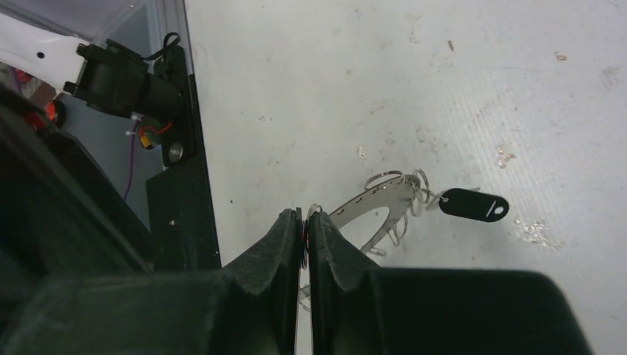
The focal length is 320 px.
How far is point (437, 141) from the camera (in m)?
0.313
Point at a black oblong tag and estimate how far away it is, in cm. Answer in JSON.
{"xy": [471, 205], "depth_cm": 28.7}
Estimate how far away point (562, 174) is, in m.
0.260
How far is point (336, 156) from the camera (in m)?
0.364
